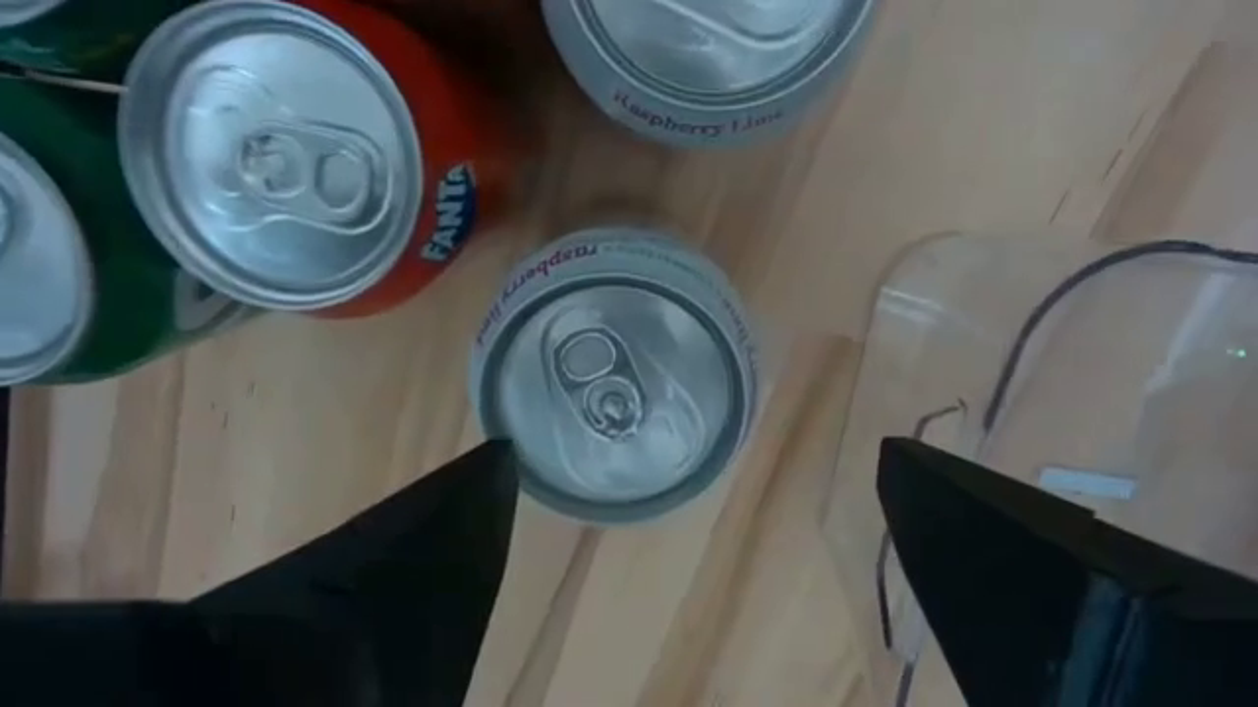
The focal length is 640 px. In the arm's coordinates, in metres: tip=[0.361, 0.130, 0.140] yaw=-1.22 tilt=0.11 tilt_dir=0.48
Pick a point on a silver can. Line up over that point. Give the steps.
Silver can: pixel (618, 374)
Where the gripper would land: (685, 429)
Offset right in the image: about -0.013 m
Offset up in the image: about 0.012 m
Image right, in the arm's axes = (cos(yaw), sin(yaw)) = (cos(-1.22), sin(-1.22)) = (0.344, -0.939)
Image up, in the arm's axes = (-sin(yaw), cos(yaw)) = (0.939, 0.344)
Move = offset right * image right + offset up * image up = -0.013 * (0.344, -0.939) + 0.012 * (0.939, 0.344) = (0.007, 0.016) m
New position = tip + move = (0.361, 0.130) + (0.007, 0.016) = (0.368, 0.146) m
Distance to move = sqrt(0.007^2 + 0.016^2) = 0.017 m
Lined up to begin with (within 0.02 m)? 0.017 < 0.02, so yes
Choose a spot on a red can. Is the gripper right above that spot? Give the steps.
Red can: pixel (295, 160)
Where the gripper would land: (685, 429)
Offset right in the image: about -0.070 m
Offset up in the image: about 0.052 m
Image right, in the arm's axes = (cos(yaw), sin(yaw)) = (cos(-1.22), sin(-1.22)) = (0.344, -0.939)
Image up, in the arm's axes = (-sin(yaw), cos(yaw)) = (0.939, 0.344)
Move = offset right * image right + offset up * image up = -0.070 * (0.344, -0.939) + 0.052 * (0.939, 0.344) = (0.025, 0.084) m
New position = tip + move = (0.361, 0.130) + (0.025, 0.084) = (0.386, 0.214) m
Distance to move = sqrt(0.025^2 + 0.084^2) = 0.088 m
Lined up (within 0.02 m)? 0.088 >= 0.02, so no
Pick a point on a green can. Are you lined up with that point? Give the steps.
Green can: pixel (48, 256)
Where the gripper would land: (685, 429)
Offset right in the image: about -0.121 m
Offset up in the image: about 0.036 m
Image right, in the arm's axes = (cos(yaw), sin(yaw)) = (cos(-1.22), sin(-1.22)) = (0.344, -0.939)
Image up, in the arm's axes = (-sin(yaw), cos(yaw)) = (0.939, 0.344)
Move = offset right * image right + offset up * image up = -0.121 * (0.344, -0.939) + 0.036 * (0.939, 0.344) = (-0.008, 0.126) m
New position = tip + move = (0.361, 0.130) + (-0.008, 0.126) = (0.353, 0.256) m
Distance to move = sqrt((-0.008)^2 + 0.126^2) = 0.126 m
Lined up (within 0.02 m)? 0.126 >= 0.02, so no
